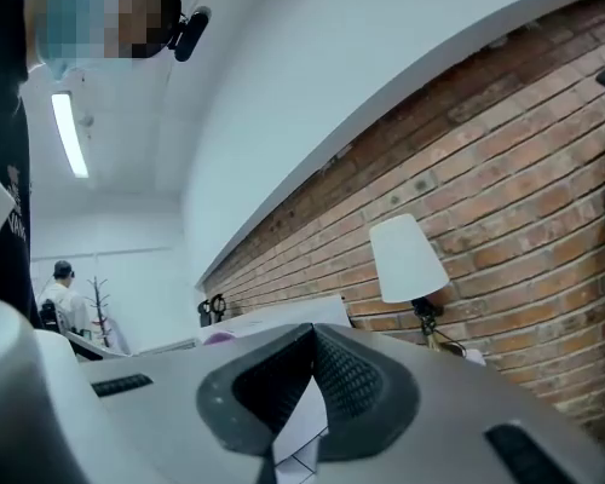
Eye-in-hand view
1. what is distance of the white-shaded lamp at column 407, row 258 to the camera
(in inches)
13.4 in
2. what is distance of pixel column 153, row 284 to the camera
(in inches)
88.7 in
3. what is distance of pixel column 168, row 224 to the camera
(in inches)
103.8 in
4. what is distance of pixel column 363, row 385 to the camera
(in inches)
2.5 in
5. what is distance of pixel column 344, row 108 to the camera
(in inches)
16.7 in
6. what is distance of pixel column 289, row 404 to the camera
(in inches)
3.3 in
